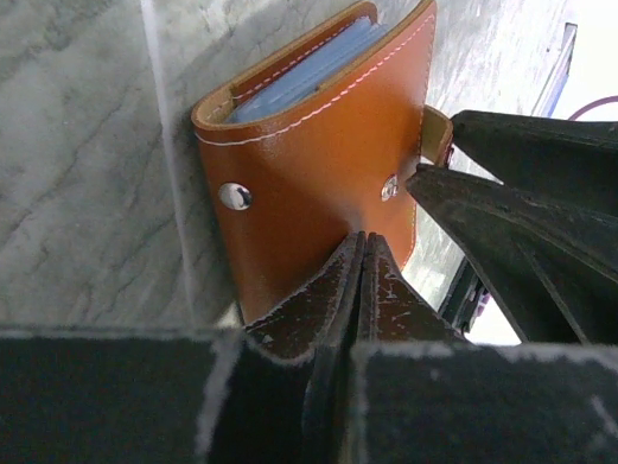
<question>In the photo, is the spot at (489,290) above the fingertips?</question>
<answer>no</answer>
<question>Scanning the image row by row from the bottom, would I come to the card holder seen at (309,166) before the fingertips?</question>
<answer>no</answer>
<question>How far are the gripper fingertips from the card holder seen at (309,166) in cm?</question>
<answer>roughly 4.5 cm</answer>
